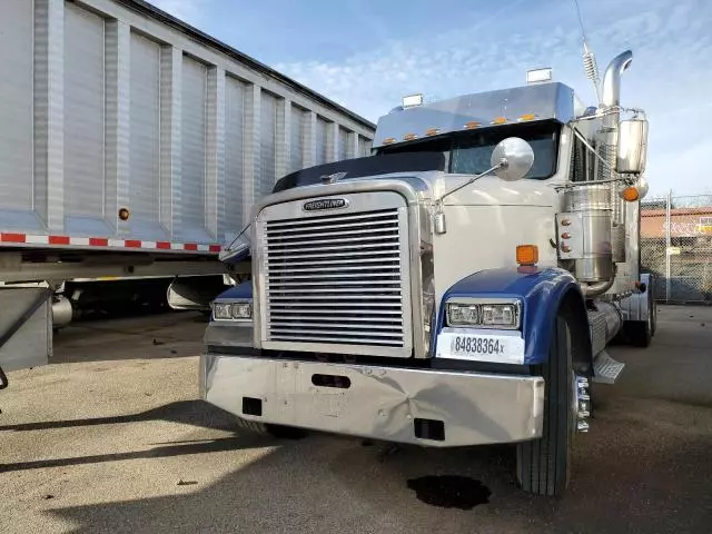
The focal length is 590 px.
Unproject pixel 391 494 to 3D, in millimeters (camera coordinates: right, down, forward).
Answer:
(203, 1315, 3395)

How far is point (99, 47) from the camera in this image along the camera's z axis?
6215 mm

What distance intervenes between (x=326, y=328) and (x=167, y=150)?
454 cm

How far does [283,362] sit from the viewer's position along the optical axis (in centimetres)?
343

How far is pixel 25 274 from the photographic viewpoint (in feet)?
20.2

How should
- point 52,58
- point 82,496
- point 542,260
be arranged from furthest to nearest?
point 52,58, point 542,260, point 82,496

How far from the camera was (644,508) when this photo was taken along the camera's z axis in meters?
3.17

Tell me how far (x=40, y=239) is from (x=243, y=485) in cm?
355

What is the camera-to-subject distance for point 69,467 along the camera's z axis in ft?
12.6

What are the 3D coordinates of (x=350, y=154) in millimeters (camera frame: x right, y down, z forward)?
(-90, -2039, 10602)

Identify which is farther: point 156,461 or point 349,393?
point 156,461

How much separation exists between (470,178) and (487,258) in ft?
1.64

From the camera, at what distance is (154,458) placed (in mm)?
4016

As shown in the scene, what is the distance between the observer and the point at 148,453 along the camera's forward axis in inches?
162

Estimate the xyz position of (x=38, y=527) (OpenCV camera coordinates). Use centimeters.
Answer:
(-162, 133, 299)

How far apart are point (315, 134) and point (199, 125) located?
2378 mm

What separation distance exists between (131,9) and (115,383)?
404 centimetres

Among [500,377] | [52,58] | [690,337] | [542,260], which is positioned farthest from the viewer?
[690,337]

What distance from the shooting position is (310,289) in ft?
11.3

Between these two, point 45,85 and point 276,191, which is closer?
point 276,191

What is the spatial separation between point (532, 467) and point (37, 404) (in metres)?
4.46

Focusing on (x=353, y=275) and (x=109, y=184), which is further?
(x=109, y=184)

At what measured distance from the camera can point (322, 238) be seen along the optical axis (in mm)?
3406
